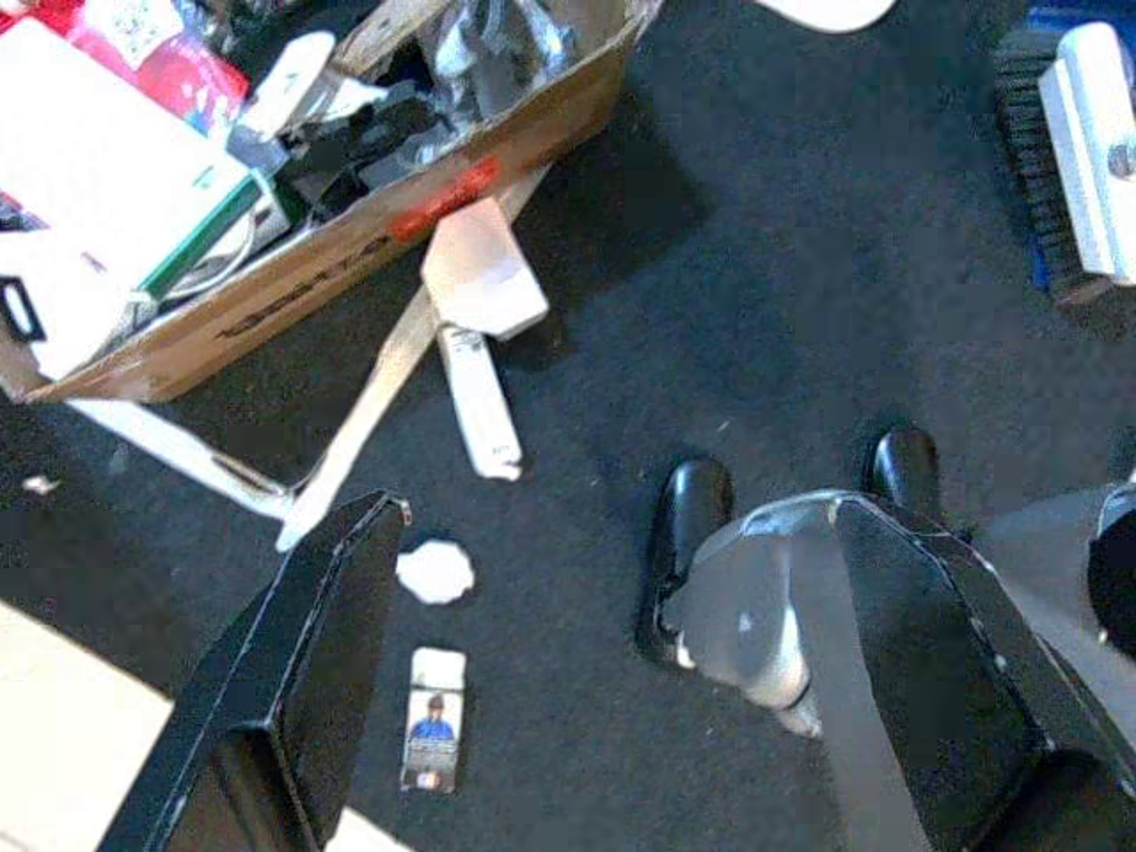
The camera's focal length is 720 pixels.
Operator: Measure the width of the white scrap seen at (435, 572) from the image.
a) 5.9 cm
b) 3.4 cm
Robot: a) 5.9 cm
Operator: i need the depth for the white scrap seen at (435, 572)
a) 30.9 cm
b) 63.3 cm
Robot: b) 63.3 cm
